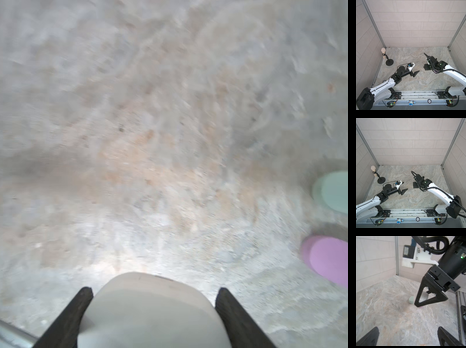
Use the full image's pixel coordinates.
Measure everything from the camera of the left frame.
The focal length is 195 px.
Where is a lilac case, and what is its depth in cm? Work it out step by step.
Pixel: (339, 262)
Endpoints: (330, 280), (347, 242)
Span in the image = √((347 − 330)² + (280 − 242)²) = 42 px
Physical span ≈ 4.1 cm
Depth = focal length × physical span ÷ span in the image = 195 × 4.1 ÷ 42 = 19.0 cm
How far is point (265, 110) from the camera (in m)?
0.248
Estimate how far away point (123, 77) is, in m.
0.299
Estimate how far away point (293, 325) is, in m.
0.229
